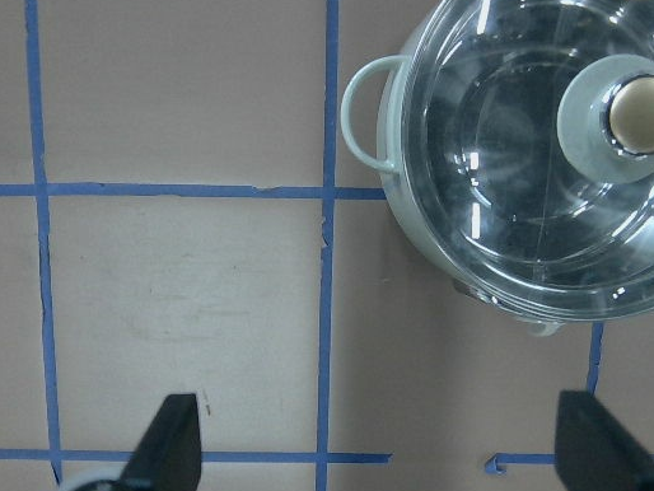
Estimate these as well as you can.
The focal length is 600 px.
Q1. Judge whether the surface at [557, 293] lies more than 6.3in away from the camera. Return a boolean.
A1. True

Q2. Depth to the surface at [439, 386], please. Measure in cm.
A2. 52.4

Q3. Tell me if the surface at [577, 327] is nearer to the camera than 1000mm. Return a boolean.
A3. True

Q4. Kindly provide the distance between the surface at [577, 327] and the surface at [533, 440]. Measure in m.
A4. 0.111

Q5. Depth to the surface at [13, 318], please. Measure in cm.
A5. 51.2

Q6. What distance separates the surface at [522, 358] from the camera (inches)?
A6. 20.5

